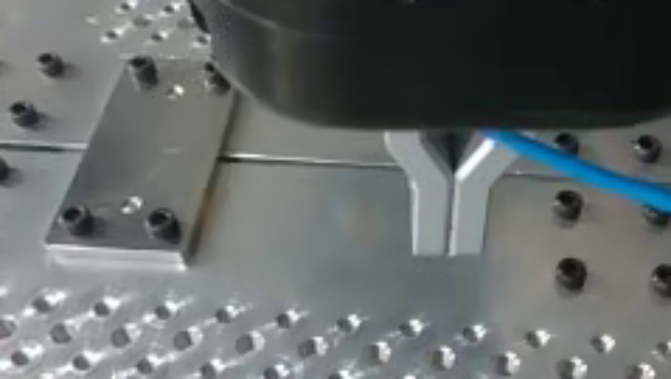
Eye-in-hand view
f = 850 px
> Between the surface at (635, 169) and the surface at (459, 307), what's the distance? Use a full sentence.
The direct distance between the surface at (635, 169) and the surface at (459, 307) works out to 9.1 centimeters.
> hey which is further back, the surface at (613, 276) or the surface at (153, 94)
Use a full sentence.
In terms of distance to the camera, between the surface at (613, 276) and the surface at (153, 94) the larger belongs to the surface at (153, 94).
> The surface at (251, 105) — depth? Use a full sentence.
The depth at the surface at (251, 105) is 34.4 centimeters.
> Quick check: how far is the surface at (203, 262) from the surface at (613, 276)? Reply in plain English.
Straight-line distance, the surface at (203, 262) to the surface at (613, 276): 13.8 centimeters.
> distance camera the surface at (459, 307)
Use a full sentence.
From the lens, the surface at (459, 307) is about 27.4 centimeters away.
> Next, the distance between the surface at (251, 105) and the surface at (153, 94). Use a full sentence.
The distance separating the surface at (251, 105) and the surface at (153, 94) is roughly 3.9 centimeters.
